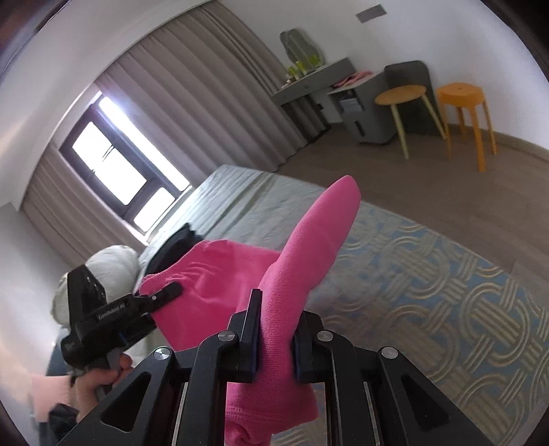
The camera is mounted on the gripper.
Query: Depth of the spot at [409, 296] from the viewer? Measure in inches. Use a full sentence.
Result: The estimated depth of the spot at [409, 296] from the camera is 7.1 in.
Query: Let me know the depth of the spot at [311, 166]. Measure in inches. Use a full sentence.
Result: The distance between the lens and the spot at [311, 166] is 77.3 in.
Query: the spot at [335, 112] further than 60 in from cam
Reply YES or NO.
Result: YES
Query: Give me the range from the camera to the spot at [124, 214]. Measure in inches. Use a full sentence.
Result: Measured from the camera, the spot at [124, 214] is 81.2 in away.
Query: Is the spot at [436, 183] nearer to the camera than the spot at [129, 268], or the other way round? Use a full sentence.
Result: In this photo, of the spot at [129, 268] and the spot at [436, 183], the one closer to the camera is the spot at [436, 183].
Query: Find the depth of the spot at [313, 241]. Measure in inches. Use a full sentence.
Result: Along the camera's viewing axis, the spot at [313, 241] is 4.7 in out.
Query: In the actual world, the spot at [124, 214] is how far from the spot at [129, 268]? Measure in inches. Use a full sentence.
Result: The real-world distance between the spot at [124, 214] and the spot at [129, 268] is approximately 55.8 in.
